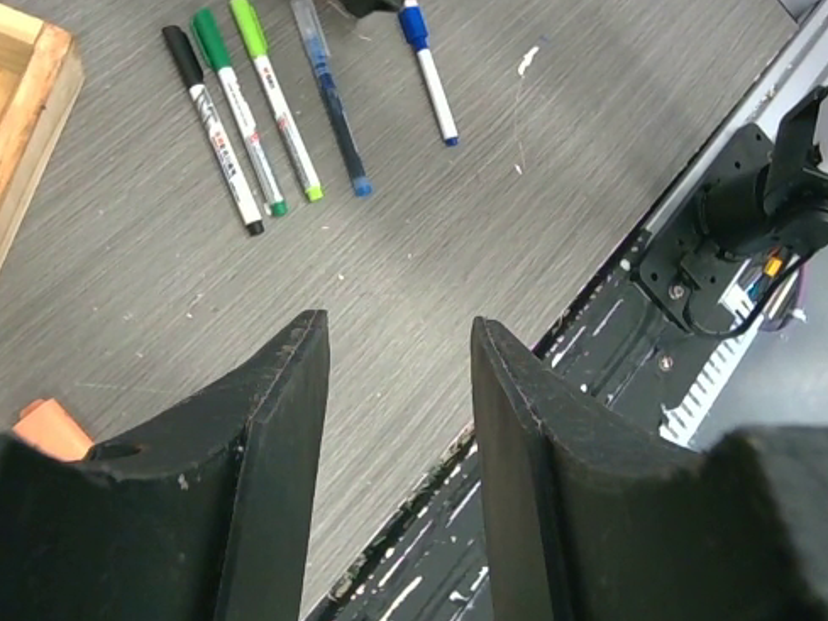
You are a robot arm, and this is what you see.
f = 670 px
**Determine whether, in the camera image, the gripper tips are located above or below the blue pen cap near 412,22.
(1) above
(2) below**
2

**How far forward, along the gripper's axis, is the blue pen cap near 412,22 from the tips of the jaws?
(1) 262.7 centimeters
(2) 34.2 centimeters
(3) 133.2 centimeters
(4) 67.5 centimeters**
2

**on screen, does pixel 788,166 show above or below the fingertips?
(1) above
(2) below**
1

